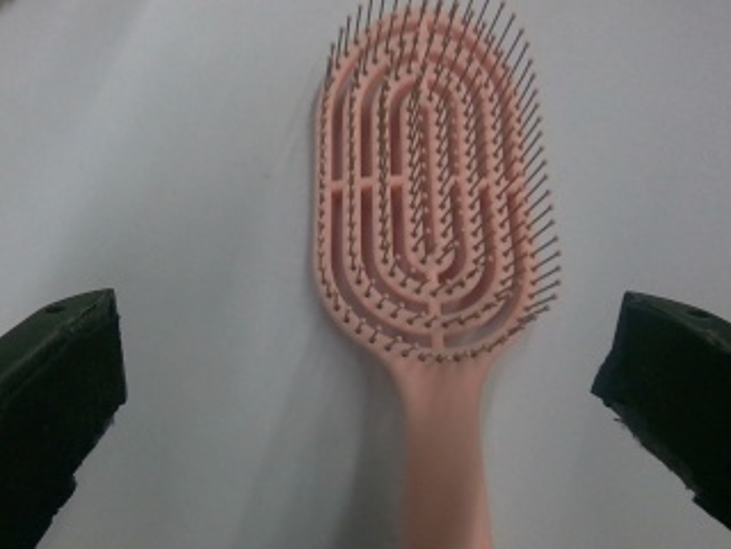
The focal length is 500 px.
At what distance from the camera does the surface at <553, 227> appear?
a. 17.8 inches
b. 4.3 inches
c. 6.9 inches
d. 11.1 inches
c
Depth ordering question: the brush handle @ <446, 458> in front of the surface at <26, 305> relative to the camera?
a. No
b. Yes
b
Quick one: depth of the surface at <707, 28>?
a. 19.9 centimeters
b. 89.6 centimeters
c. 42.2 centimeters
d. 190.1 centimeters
a
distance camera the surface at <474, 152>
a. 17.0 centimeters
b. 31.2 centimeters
a
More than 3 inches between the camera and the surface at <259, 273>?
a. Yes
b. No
a
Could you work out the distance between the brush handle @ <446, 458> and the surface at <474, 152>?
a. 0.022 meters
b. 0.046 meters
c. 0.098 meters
c
